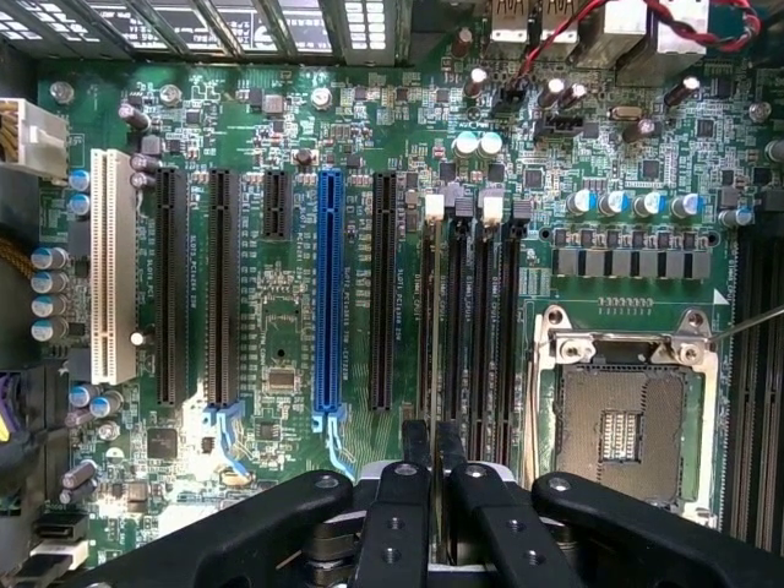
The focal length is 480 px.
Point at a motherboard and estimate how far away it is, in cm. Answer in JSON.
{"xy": [322, 257], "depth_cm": 18.0}
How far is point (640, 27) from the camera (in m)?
0.16
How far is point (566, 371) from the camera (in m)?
0.19
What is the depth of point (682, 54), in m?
0.16
